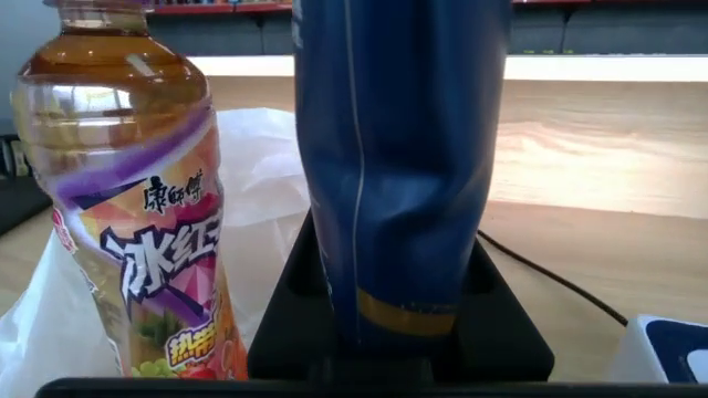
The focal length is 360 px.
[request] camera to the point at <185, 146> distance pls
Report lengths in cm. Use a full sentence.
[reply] In this image, the depth of the point at <185, 146> is roughly 12.6 cm.
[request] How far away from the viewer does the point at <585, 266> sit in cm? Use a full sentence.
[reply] Judging by eye, the point at <585, 266> is 34.1 cm from the camera.
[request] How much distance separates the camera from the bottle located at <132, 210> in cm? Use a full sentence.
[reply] The bottle located at <132, 210> has a depth from the camera of 12.0 cm.
